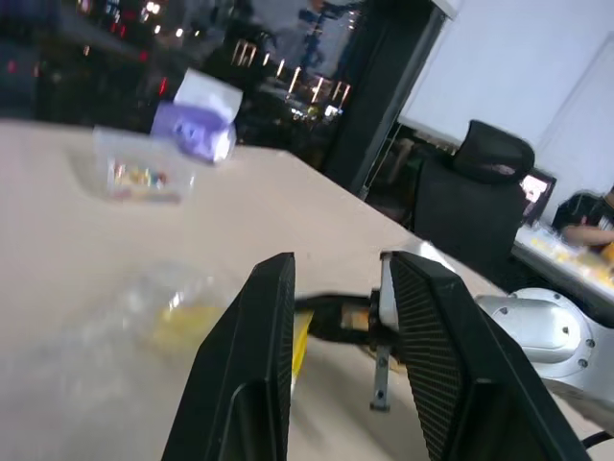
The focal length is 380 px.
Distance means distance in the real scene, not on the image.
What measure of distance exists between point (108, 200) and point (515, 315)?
0.401m

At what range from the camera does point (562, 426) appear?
58 millimetres

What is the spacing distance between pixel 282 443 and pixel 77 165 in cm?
48.2

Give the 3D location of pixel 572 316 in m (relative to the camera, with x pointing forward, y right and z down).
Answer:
(0.241, 0.170, 0.053)

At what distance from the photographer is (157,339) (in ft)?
0.880

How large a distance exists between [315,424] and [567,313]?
187 mm

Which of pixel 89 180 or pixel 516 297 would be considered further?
pixel 89 180

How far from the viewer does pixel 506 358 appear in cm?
6.5

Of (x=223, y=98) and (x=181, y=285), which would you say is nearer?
(x=181, y=285)

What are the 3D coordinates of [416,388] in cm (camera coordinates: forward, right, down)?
(8.0, 2.3, 3.3)

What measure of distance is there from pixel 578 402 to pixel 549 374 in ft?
0.113

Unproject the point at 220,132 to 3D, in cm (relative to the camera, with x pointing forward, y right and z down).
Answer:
(61.9, -14.4, -16.8)

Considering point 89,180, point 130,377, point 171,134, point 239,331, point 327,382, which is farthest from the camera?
point 171,134

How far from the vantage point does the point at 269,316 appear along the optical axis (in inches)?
2.74

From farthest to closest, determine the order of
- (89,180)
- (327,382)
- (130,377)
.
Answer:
(89,180) > (327,382) > (130,377)

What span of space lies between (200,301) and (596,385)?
28.4cm

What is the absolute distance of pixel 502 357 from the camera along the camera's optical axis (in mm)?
65

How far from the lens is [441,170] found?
1.094 metres

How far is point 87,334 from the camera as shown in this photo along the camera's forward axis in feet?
0.814

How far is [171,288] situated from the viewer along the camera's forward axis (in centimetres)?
32.0

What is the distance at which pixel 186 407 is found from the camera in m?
0.060

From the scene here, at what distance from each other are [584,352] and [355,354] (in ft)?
0.589

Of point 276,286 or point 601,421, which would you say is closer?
point 276,286
